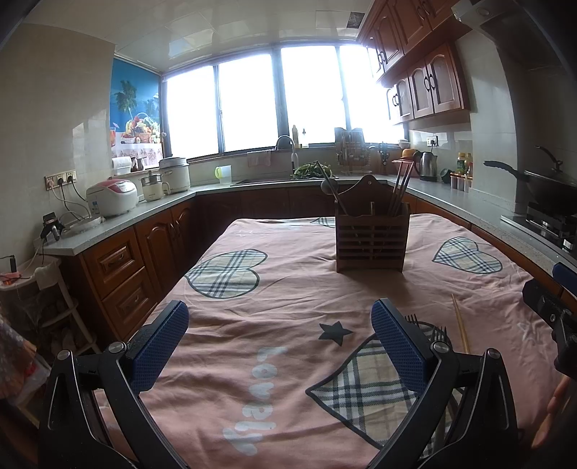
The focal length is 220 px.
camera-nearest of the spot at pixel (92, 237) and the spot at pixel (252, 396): the spot at pixel (252, 396)
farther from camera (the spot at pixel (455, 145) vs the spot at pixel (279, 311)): the spot at pixel (455, 145)
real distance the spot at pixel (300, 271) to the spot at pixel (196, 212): 140 centimetres
